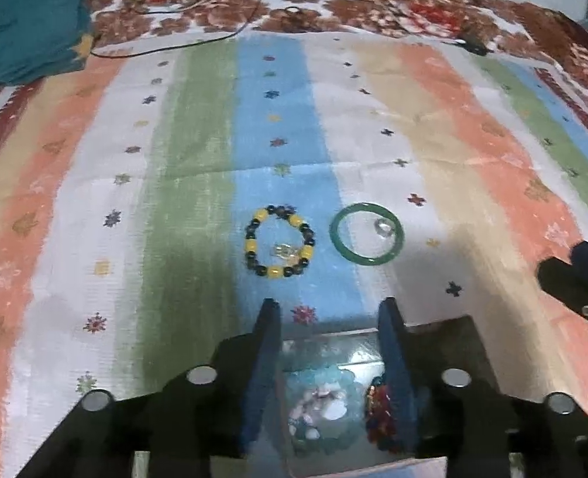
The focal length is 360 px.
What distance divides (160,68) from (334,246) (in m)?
0.450

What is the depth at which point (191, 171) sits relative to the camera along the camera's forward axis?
1.307 feet

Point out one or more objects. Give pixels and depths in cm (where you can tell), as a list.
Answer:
- pale teal-and-white bead bracelet (322,412)
- striped multicolour bedsheet (468,128): 47.7 cm
- smooth green bangle (368,231)
- shallow square metal tray (444,334)
- black-and-yellow bead bracelet (279,241)
- red-and-blue bead bracelet (378,412)

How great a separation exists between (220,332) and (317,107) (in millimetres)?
342

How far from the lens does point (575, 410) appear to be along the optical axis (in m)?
0.059

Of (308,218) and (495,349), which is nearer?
(495,349)

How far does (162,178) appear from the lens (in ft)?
1.270

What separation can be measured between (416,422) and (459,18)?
990 mm

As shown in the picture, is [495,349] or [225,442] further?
[495,349]

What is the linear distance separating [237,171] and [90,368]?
260 millimetres

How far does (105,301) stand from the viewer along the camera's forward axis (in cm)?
29.1

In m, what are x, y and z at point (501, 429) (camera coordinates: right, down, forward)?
(0.043, 0.042, 0.061)

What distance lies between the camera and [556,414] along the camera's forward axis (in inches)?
2.32

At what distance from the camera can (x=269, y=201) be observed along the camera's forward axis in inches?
14.80

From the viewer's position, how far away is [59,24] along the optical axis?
0.568 metres

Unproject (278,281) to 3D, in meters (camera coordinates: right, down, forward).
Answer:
(-0.014, 0.037, 0.320)

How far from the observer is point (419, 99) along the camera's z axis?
519 millimetres
